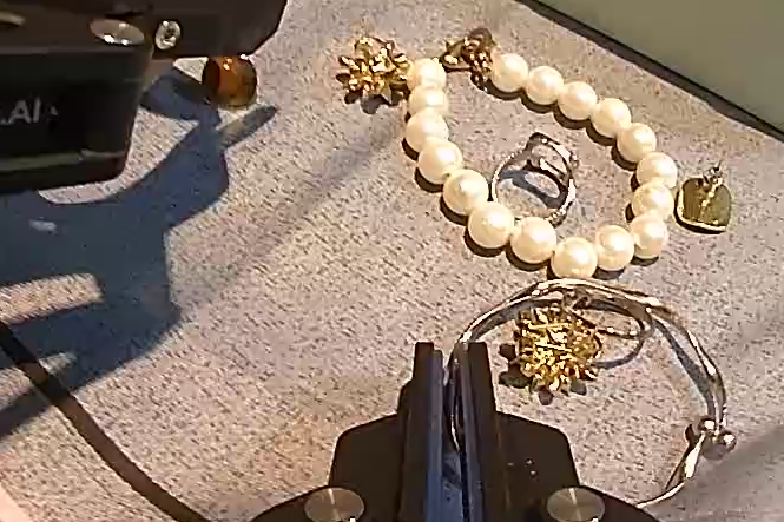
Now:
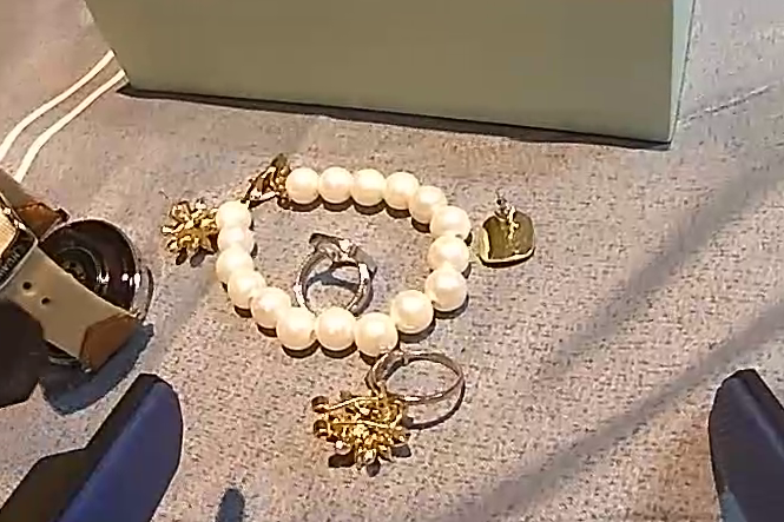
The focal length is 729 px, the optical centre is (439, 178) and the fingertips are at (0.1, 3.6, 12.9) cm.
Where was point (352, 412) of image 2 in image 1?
[544, 332]
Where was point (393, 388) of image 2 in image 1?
[578, 318]
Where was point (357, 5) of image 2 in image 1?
out of view
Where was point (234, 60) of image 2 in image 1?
out of view
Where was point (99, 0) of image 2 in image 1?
out of view
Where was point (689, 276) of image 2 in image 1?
out of view
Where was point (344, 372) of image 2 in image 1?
[530, 287]
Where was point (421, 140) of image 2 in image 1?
[624, 72]
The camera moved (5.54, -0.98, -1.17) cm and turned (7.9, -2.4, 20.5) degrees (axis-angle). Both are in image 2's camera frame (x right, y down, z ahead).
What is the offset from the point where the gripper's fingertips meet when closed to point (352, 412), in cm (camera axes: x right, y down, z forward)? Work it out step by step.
Same point in image 1: (544, 332)
Lens distortion: small
With the camera's turn undone = (544, 332) rotated by (-7.9, 2.4, -20.5) degrees = (647, 385)
Disparity in x = 647 - 352 = 295 px
Pixels from centre = 647 - 439 = 208 px
Depth = (focal length * move right - pixels from centre * move ahead) / disparity = (729 * 5.54 - 208 * (-1.17)) / 295 = (4038.66 - (-243.36)) / 295 = 4282.02 / 295 = 14.5 cm
Right of the camera ≈ -1.8 cm
Down from the camera ≈ 4.9 cm
Offset = (right, down, depth) - fingertips = (-1.8, 4.9, 14.5) - (0.1, 3.6, 12.9) = (-1.9, 1.3, 1.6) cm
Would closing now pinch that exact spot? maybe
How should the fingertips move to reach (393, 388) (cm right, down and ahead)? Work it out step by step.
Same point in image 1: (578, 318)
Lens distortion: small
With the camera's turn undone = (578, 318) rotated by (-7.9, 2.4, -20.5) degrees = (675, 359)
Disparity in x = 675 - 393 = 282 px
Pixels from centre = 675 - 439 = 236 px
Depth = (focal length * move right - pixels from centre * move ahead) / disparity = (729 * 5.54 - 236 * (-1.17)) / 282 = (4038.66 - (-276.12)) / 282 = 4314.78 / 282 = 15.3 cm
Right of the camera = (x - centre x) * depth / focal length = (393 - 439) * 15.3 / 729 = -1.0 cm
Down from the camera = (y - centre y) * depth / focal length = (388 - 178) * 15.3 / 729 = 4.4 cm
Offset = (right, down, depth) - fingertips = (-1.0, 4.4, 15.3) - (0.1, 3.6, 12.9) = (-1.1, 0.8, 2.4) cm
Would closing now pinch that exact spot? no
